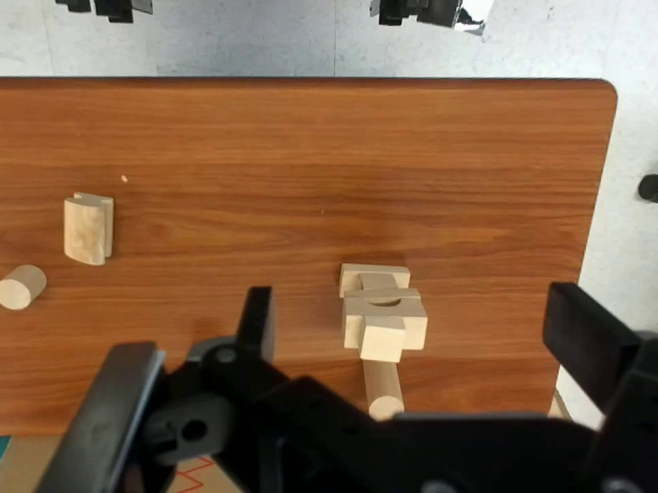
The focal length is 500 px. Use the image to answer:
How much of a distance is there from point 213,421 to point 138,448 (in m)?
0.026

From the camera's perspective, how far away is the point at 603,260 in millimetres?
1301

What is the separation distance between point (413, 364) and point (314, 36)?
2.641 feet

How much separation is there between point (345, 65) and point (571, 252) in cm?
76.7

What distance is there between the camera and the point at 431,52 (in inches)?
42.97

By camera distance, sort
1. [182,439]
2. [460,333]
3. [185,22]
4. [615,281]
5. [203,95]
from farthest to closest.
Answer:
1. [615,281]
2. [185,22]
3. [460,333]
4. [203,95]
5. [182,439]

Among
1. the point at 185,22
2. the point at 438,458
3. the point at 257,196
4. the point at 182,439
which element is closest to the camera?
the point at 438,458

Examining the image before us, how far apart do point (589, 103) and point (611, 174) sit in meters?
0.926

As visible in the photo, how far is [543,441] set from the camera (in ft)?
0.300

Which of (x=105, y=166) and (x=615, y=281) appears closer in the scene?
(x=105, y=166)

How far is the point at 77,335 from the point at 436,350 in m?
0.348

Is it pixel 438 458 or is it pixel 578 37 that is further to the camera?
pixel 578 37

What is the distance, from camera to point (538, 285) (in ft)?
1.566

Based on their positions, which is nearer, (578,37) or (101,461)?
(101,461)

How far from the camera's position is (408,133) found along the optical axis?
0.420 metres

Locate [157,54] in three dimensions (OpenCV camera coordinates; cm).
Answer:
(-36.4, -41.0, 107.3)

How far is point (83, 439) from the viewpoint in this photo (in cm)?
8.7

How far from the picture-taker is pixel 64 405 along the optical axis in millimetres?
509

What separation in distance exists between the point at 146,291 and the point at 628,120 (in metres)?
1.164

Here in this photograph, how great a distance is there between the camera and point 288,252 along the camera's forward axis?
17.91 inches

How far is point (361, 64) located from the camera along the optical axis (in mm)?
1093

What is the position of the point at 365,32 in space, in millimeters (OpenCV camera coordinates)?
(78, -455, 1070)

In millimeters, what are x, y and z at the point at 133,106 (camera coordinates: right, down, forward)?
(-156, -112, 402)
